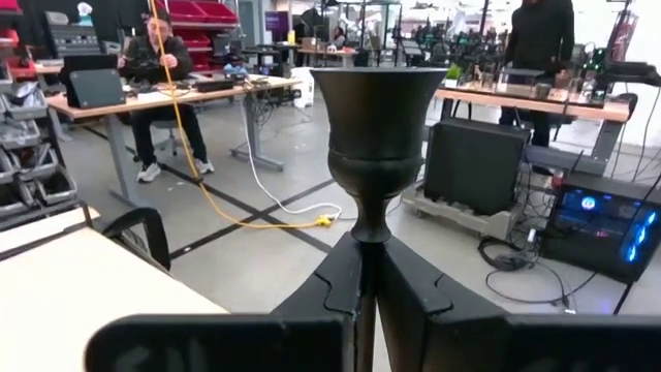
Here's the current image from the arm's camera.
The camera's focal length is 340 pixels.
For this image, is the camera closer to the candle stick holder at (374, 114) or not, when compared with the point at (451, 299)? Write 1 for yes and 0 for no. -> 0
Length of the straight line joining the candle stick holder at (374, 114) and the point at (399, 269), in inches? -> 1.5
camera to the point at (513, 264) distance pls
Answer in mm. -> 1858
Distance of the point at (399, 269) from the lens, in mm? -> 76
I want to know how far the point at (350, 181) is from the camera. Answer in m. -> 0.093
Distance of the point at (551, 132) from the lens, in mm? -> 2388
